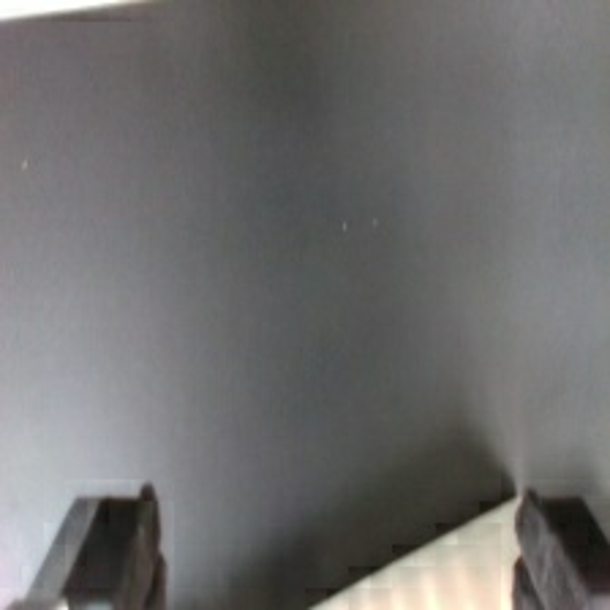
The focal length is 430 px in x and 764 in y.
Prompt: Can you measure the point at (423, 268) to the point at (224, 537)?
A: 375 millimetres
B: 173 millimetres
C: 37 millimetres
D: 80 millimetres
Response: D

Prompt: What's the depth of the point at (540, 211) in this frame?
A: 60 millimetres
B: 254 millimetres
C: 124 millimetres
D: 519 millimetres
Response: C

Prompt: In this picture, how far from the camera is the point at (461, 159)?
A: 219 millimetres
B: 118 millimetres
Response: B

Prompt: How far into the scene is the point at (224, 322), counting from the camera?
A: 65 millimetres
B: 35 millimetres
C: 123 millimetres
D: 230 millimetres
Response: C

Prompt: Am I right that the point at (224, 537) is closer to the camera than the point at (336, 159), or not?
A: Yes
B: No
Response: B

